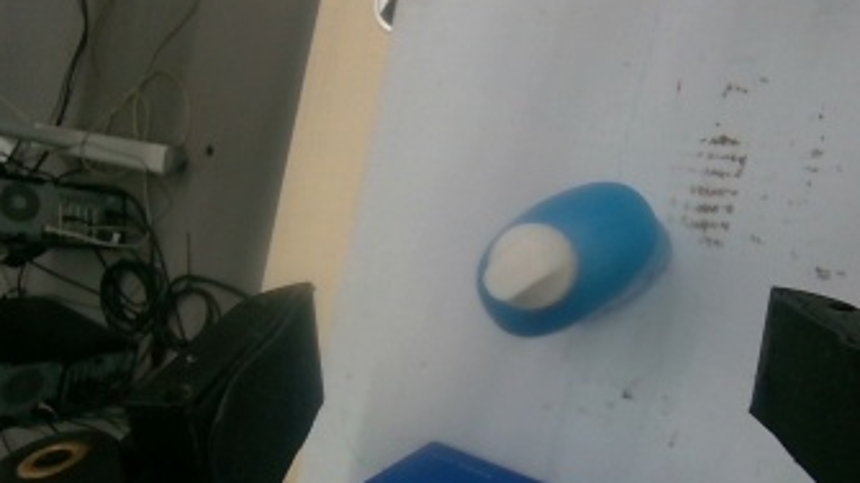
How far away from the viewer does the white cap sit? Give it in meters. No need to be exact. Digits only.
0.21

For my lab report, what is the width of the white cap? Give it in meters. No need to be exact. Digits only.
0.03

